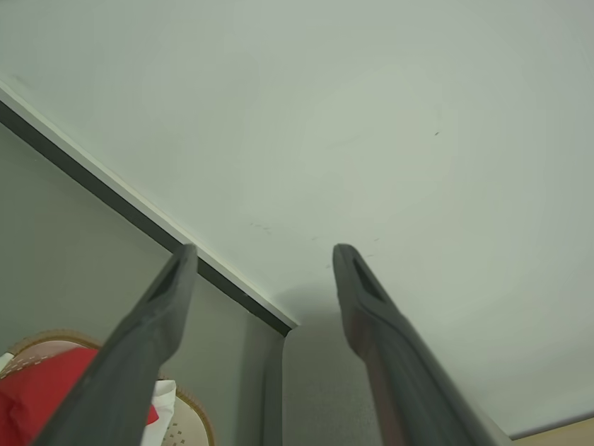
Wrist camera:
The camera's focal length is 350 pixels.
The z-distance from the camera to pixel x=263, y=5 is 0.507 meters.
The z-distance from the camera to pixel x=80, y=54 is 0.513 meters.
Along the depth axis, pixel x=298, y=304 lies beyond pixel x=211, y=146 by 0.262 meters.
Pixel x=427, y=66 is at a depth of 0.577 meters.
A straight line from pixel x=80, y=54 to pixel x=427, y=66 would be 0.552 meters long.
